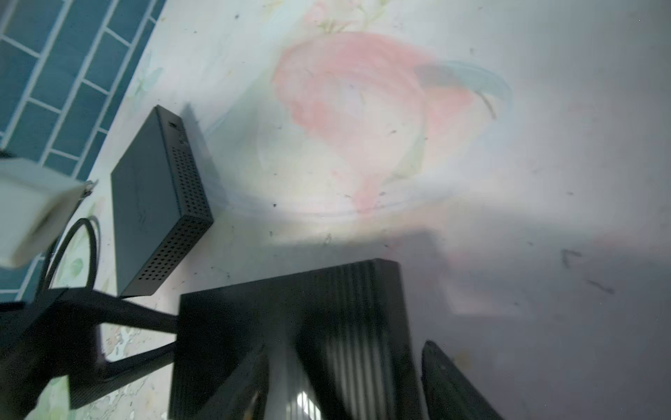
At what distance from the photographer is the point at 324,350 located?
3.85 inches

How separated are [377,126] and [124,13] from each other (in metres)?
0.57

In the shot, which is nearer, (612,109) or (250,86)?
(612,109)

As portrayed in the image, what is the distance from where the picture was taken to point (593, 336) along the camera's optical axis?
0.269 feet

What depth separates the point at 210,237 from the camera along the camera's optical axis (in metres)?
0.20

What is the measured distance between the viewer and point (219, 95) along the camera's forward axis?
24.9cm

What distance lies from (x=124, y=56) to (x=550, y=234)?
663 millimetres

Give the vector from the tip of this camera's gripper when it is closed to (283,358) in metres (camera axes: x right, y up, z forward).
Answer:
(-0.025, -0.008, 0.012)

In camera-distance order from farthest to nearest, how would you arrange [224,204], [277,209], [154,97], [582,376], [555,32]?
[154,97], [224,204], [277,209], [555,32], [582,376]

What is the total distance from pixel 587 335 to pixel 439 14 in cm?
16.6

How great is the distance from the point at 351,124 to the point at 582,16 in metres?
0.12

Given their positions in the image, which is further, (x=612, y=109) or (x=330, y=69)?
(x=330, y=69)

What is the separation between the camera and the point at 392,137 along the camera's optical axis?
0.14 metres

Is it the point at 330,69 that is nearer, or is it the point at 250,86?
the point at 330,69

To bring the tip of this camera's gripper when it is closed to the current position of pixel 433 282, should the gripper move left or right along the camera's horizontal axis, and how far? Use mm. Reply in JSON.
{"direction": "right", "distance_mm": 44}

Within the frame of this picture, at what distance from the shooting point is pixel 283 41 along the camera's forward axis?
0.21 m

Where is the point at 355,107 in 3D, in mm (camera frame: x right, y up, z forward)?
(10, 69, 157)

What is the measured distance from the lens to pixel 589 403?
0.259ft

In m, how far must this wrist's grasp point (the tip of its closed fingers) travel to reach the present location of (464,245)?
0.07

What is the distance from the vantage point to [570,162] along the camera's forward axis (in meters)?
0.10

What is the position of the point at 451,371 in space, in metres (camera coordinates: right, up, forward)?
(0.036, -0.047, 0.077)

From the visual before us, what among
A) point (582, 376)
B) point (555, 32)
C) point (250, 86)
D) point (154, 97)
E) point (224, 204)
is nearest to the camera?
point (582, 376)

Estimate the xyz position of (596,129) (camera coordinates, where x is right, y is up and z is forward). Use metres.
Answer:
(0.102, 0.034, 0.095)

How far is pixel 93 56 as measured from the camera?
0.41 meters

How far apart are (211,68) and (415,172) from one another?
0.899 ft

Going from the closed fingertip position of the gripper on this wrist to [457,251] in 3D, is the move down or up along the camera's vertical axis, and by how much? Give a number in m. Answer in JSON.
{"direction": "up", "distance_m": 0.037}

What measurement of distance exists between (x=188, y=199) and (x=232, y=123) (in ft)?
0.26
